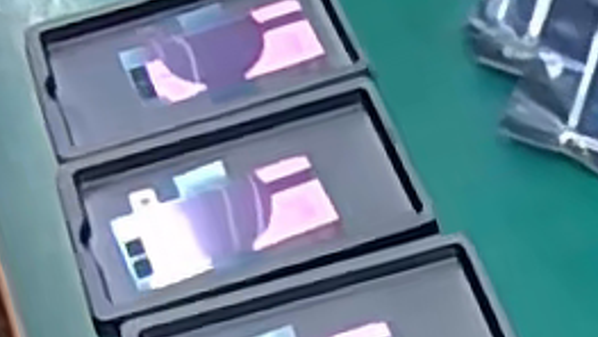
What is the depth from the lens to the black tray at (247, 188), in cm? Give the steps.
Edges: (73, 250), (403, 151)
Physical size parallel to the image plane ≈ 16.0 cm
Size in pixels = √((403 - 73)² + (250 - 151)²) = 345 px
Focal length ≈ 1270 px
Depth = focal length · physical size / size in pixels = 1270 · 16.0 / 345 = 58.9 cm
